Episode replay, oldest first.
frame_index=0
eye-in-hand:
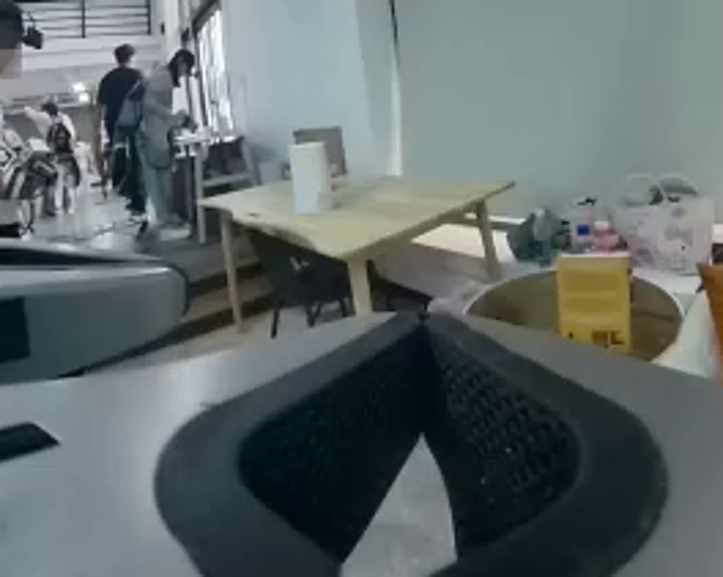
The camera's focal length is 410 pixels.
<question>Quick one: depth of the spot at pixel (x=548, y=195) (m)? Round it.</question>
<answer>I'd estimate 1.6 m.</answer>
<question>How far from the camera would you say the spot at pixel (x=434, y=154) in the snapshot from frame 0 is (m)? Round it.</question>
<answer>Close to 2.0 m.</answer>
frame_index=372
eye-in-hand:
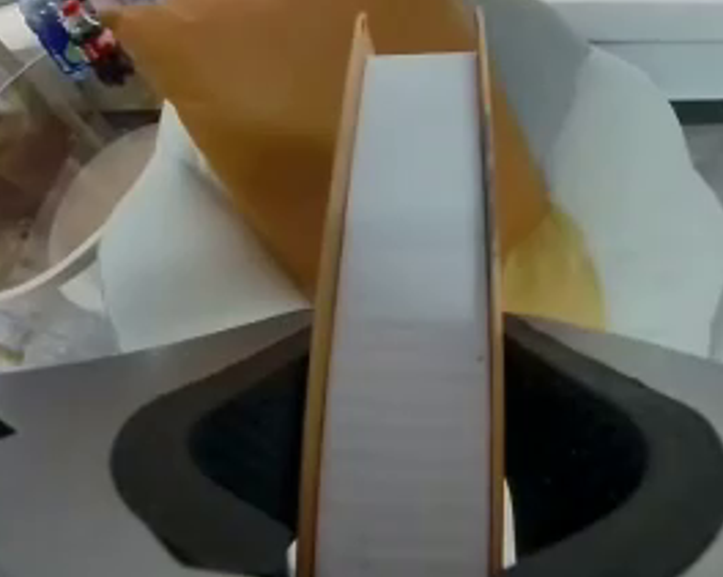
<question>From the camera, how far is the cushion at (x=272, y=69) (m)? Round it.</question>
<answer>Roughly 0.3 m from the viewpoint.</answer>
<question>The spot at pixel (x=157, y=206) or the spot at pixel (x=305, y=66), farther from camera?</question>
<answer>My answer is the spot at pixel (x=157, y=206).</answer>
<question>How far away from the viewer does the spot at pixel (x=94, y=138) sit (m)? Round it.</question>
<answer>Its depth is about 0.9 m.</answer>
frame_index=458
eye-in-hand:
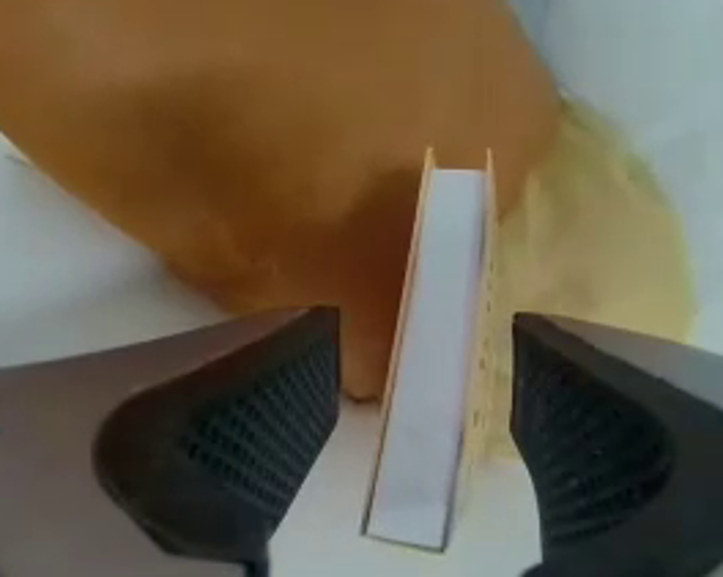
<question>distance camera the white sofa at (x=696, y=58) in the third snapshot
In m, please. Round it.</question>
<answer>The white sofa at (x=696, y=58) in the third snapshot sits about 0.3 m away.</answer>
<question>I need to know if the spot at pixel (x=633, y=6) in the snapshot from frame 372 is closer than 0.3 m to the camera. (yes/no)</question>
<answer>No</answer>
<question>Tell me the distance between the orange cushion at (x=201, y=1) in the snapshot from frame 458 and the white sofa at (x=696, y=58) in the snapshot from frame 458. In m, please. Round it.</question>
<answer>Close to 0.5 m.</answer>
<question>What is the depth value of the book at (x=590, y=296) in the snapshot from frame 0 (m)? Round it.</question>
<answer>Roughly 0.9 m.</answer>
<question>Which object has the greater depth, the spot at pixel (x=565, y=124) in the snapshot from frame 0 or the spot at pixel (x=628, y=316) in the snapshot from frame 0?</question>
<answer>It's the spot at pixel (x=565, y=124) in the snapshot from frame 0.</answer>
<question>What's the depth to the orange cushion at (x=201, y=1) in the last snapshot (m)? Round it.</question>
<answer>About 0.2 m from the camera.</answer>
